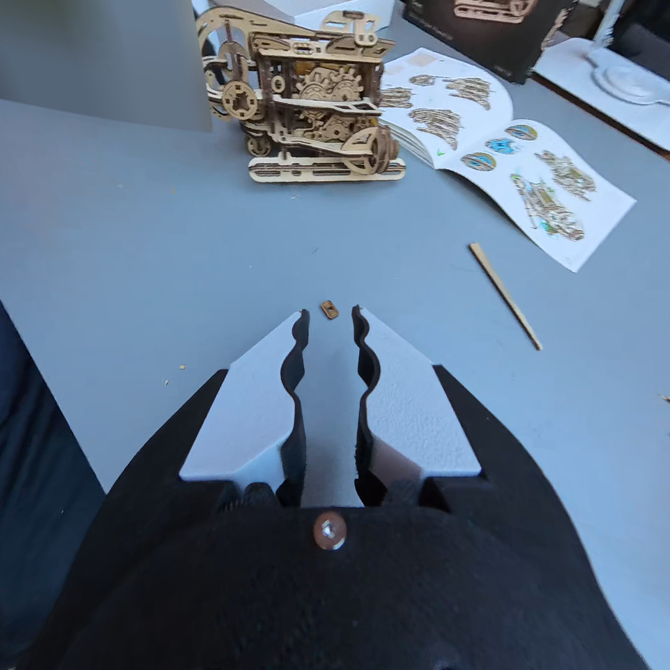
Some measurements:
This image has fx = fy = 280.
Point x=367, y=204 appears at a camera distance of 23.7 cm.
The thin wooden stick at x=504, y=293 and point x=642, y=414 sit about 11.6 cm from each other.
In this photo, of point x=530, y=370 and the booklet at x=507, y=152, the more distant one is the booklet at x=507, y=152.
